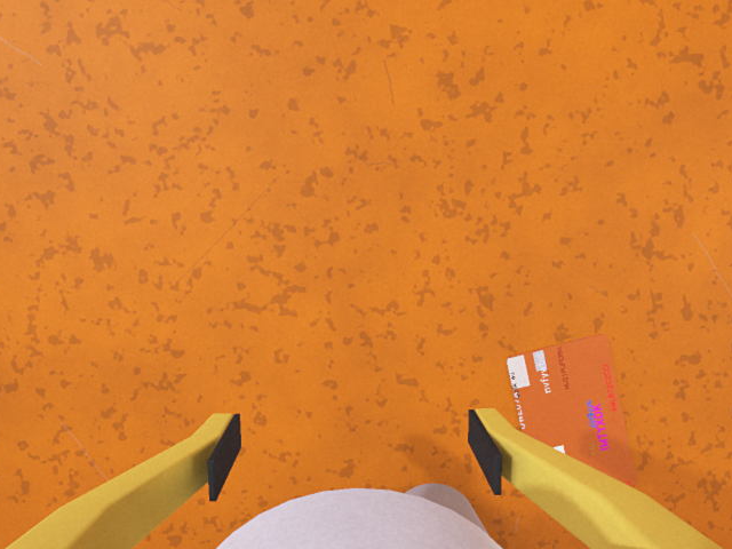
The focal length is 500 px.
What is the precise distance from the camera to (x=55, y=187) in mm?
247

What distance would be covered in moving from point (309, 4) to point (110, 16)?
9.6 centimetres

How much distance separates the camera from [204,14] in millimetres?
239

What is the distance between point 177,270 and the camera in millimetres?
252

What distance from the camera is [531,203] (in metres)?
0.253

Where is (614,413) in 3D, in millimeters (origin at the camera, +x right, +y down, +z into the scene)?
(131, 74, 265)

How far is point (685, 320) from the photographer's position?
0.856ft

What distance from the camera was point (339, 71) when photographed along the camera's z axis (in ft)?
0.799

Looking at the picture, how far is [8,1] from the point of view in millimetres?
237

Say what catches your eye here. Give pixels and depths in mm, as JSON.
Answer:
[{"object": "card", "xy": [574, 404], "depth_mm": 264}]

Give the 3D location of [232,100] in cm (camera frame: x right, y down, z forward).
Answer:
(-6.6, -8.5, 24.4)

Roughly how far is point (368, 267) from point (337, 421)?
8.4 centimetres

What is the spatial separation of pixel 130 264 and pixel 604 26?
0.262m

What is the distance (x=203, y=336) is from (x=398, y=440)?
0.116 metres

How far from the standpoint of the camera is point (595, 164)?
251 millimetres
